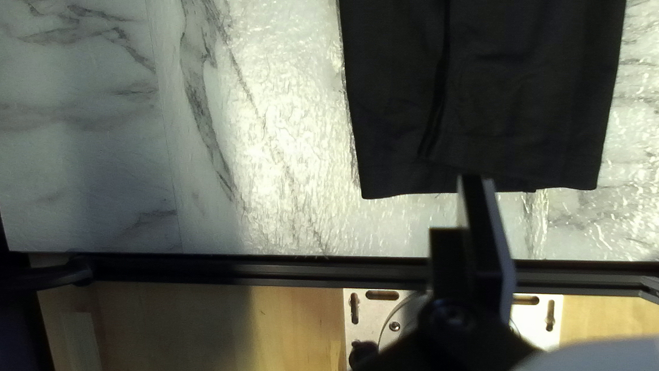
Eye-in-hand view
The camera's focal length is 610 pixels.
What's farther from the viewpoint: the spot at column 615, row 141 or the spot at column 97, row 333?
a. the spot at column 97, row 333
b. the spot at column 615, row 141
Answer:
a. the spot at column 97, row 333
Give me the range from the camera to the spot at column 358, row 181.
a. 50.1 centimeters
b. 23.0 centimeters
Answer:
a. 50.1 centimeters
How far into the scene is the spot at column 183, row 250, counting from the camera?
a. 20.3 centimeters
b. 55.2 centimeters
c. 33.5 centimeters
d. 91.0 centimeters
Answer:
b. 55.2 centimeters
What's the camera's distance to the spot at column 214, row 26?
a. 48.7 centimeters
b. 31.7 centimeters
c. 20.6 centimeters
Answer:
a. 48.7 centimeters
I'm wondering how far the spot at column 183, row 250 is from the spot at column 579, row 120.
a. 34.3 centimeters
b. 66.2 centimeters
Answer:
a. 34.3 centimeters
Please compute the straight-line distance between the spot at column 358, row 181 and the spot at column 615, row 141.
a. 20.1 centimeters
b. 11.7 centimeters
Answer:
a. 20.1 centimeters
